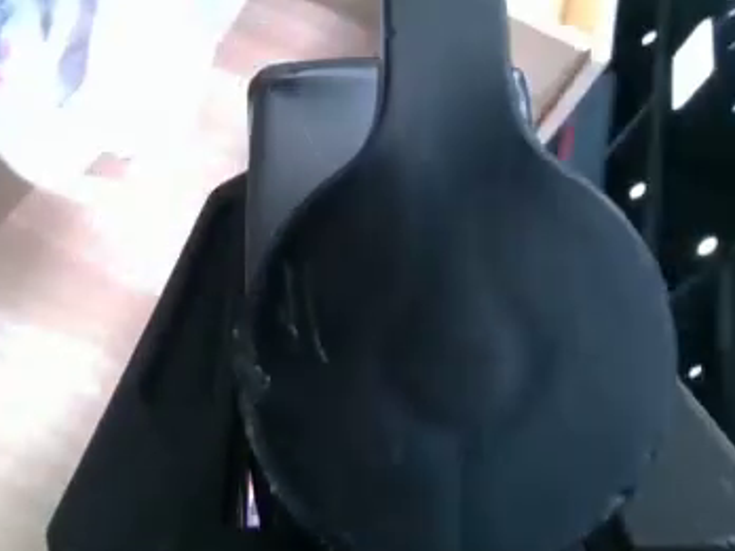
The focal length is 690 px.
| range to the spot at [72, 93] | 47.5 centimeters |
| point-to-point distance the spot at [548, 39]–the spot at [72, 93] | 55.8 centimeters |
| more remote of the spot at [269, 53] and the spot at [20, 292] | The spot at [269, 53] |
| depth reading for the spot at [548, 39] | 80.7 centimeters |
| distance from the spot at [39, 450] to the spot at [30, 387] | 4.8 centimeters |
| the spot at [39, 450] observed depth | 45.1 centimeters |
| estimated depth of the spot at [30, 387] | 47.2 centimeters |
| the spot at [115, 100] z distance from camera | 47.1 centimeters |
